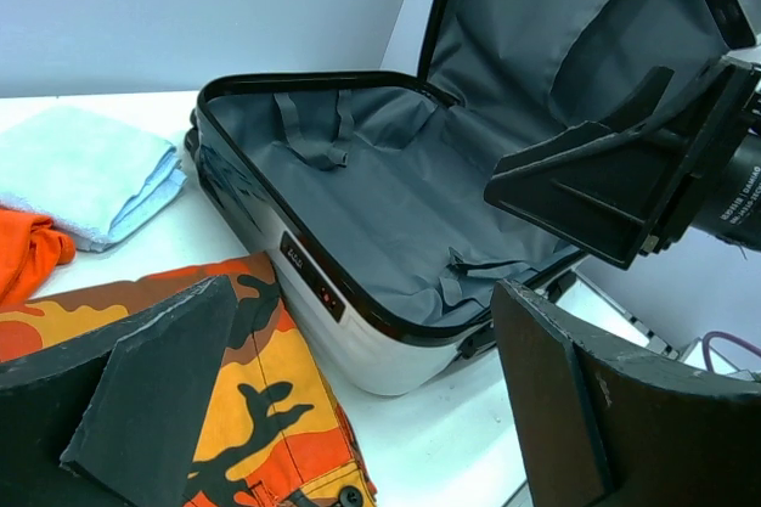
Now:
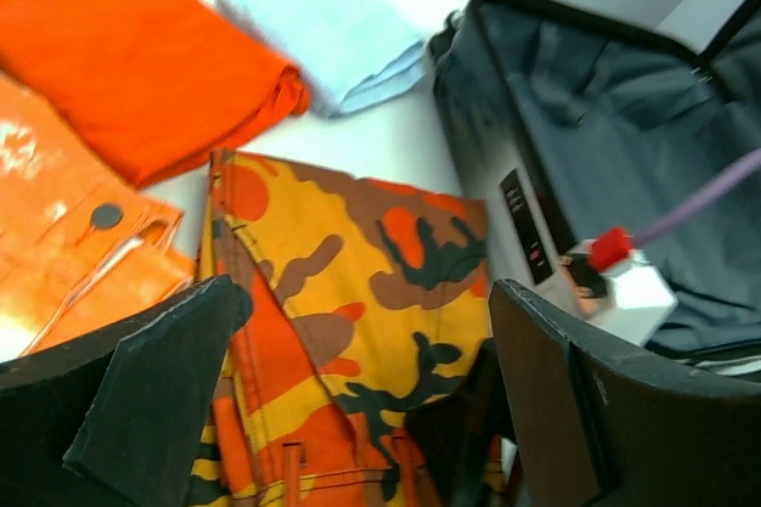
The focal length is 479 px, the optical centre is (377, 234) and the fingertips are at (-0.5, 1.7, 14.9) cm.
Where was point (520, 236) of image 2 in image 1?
[310, 285]
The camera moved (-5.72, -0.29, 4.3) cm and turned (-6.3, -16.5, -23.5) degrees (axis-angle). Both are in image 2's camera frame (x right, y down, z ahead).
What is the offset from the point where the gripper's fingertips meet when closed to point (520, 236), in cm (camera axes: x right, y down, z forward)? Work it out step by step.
In image 1: (310, 285)
Lens distortion: small
Corrected for the turn = (310, 285) rotated by (6.3, 16.5, 23.5) degrees = (441, 230)
Parallax in x = 441 - 520 = -79 px
Pixels from centre = 441 - 377 = 64 px
Depth = (focal length * move right - pixels from centre * move ahead) / parallax = (479 * (-5.72) - 64 * 4.3) / (-79) = (-2739.88 - 275.2) / (-79) = -3015.08 / (-79) = 38.2 cm
Right of the camera = (x - centre x) * depth / focal length = (520 - 377) * 38.2 / 479 = 11.4 cm
Down from the camera = (y - centre y) * depth / focal length = (236 - 234) * 38.2 / 479 = 0.2 cm
From the fingertips = (right, down, depth) - fingertips = (11.4, 0.2, 38.2) - (-0.5, 1.7, 14.9) = (11.9, -1.5, 23.3) cm
Would the fingertips close on that exact spot? no
